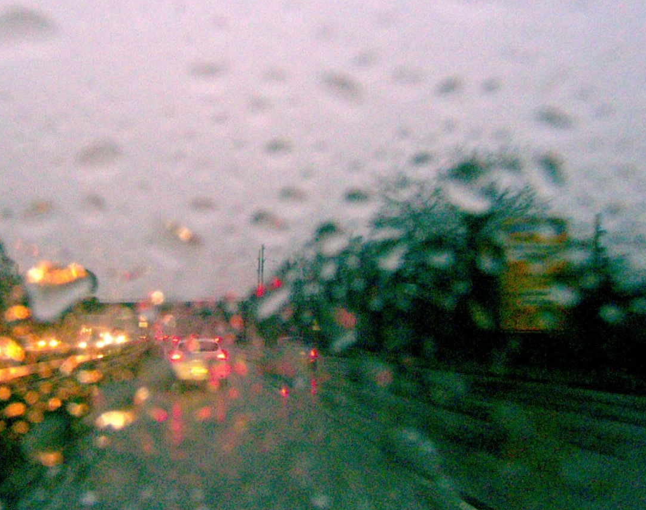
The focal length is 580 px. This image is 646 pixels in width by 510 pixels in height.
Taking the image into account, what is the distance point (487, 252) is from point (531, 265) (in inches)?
61.6

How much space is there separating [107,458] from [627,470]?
816 inches

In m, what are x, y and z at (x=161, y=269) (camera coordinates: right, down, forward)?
(-14.02, 1.09, 48.75)

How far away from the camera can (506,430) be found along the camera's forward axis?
22.9 m

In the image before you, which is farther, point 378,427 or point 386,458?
point 378,427

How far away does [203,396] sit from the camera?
15.7m

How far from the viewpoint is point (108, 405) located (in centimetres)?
1160

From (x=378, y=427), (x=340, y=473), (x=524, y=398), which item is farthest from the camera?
(x=524, y=398)

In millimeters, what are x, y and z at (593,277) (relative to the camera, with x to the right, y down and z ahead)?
(9294, 948, 23442)

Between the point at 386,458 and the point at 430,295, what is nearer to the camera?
the point at 386,458

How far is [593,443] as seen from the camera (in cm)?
2252

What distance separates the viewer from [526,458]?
22519 millimetres

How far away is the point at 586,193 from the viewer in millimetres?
23701

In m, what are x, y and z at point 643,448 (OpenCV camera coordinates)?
(10.65, 6.70, 22.07)

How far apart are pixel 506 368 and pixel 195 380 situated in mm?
14619

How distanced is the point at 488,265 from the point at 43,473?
66.3 ft

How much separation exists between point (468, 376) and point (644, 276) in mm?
6583

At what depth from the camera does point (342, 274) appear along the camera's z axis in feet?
169

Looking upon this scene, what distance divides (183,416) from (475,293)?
12968 millimetres

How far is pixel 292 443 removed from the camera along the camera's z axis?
799 centimetres

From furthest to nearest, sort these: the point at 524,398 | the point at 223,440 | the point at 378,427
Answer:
the point at 524,398 → the point at 223,440 → the point at 378,427

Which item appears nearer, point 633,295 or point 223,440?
point 223,440

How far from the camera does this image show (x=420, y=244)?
2411cm
